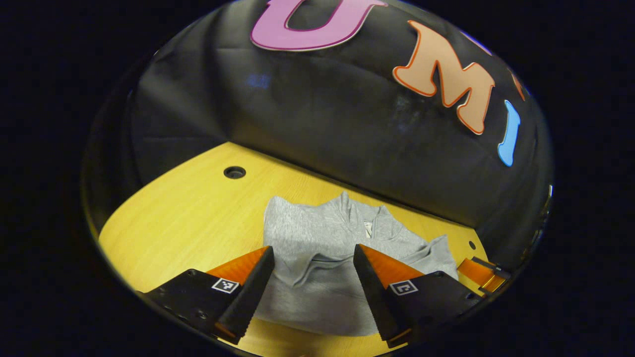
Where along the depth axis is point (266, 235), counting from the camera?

Depth: 19.4 cm.

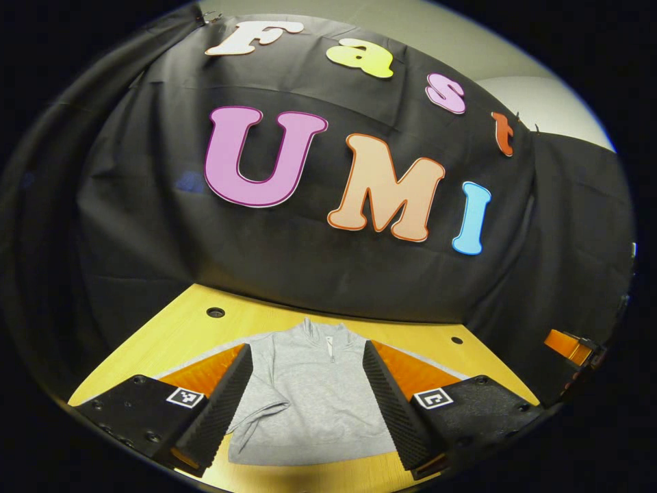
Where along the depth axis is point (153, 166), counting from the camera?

Depth: 43.5 cm.

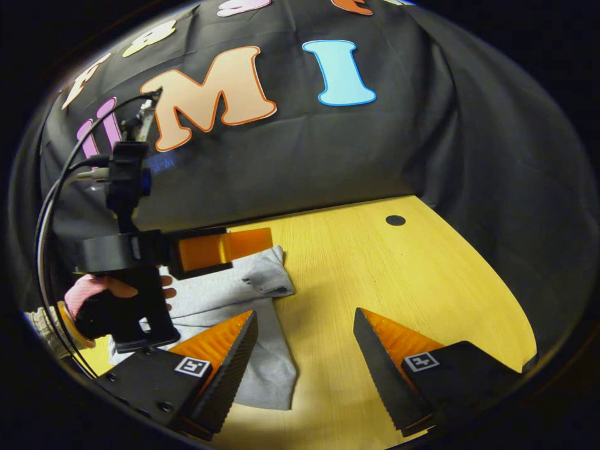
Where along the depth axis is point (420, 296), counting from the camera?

Depth: 27.2 cm.

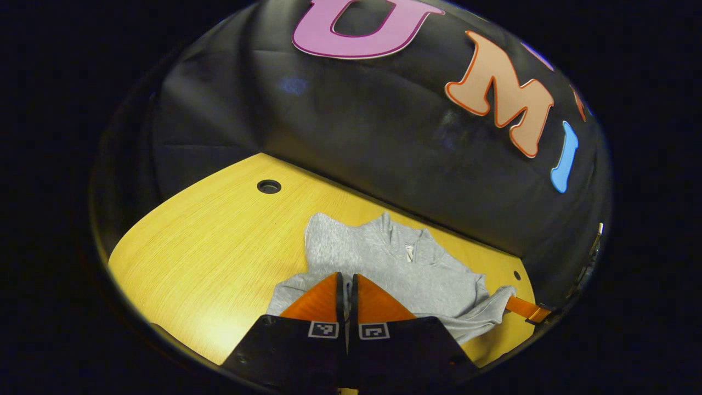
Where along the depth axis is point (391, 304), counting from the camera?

Depth: 9.2 cm.

